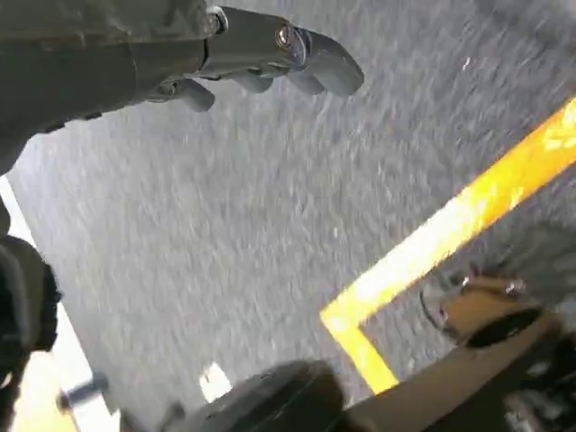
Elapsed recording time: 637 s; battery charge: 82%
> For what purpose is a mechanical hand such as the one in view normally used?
It is normally used for grasping and handling objects.
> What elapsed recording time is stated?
637 s
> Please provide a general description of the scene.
The view looks down upon a grey, carpet-like floor, with a dark robotic hand extending in from the upper left. A yellow stripe forms a corner on the right side of the floor. Several blurred objects, some dark and some brown, appear along the lower edge and at the right.
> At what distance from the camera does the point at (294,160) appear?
29.3 inches
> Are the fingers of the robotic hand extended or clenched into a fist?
The fingers are extended rather than clenched into a fist.
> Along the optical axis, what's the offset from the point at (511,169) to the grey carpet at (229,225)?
14.5 inches
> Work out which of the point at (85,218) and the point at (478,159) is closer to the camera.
the point at (478,159)
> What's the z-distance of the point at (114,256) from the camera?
49.4 inches
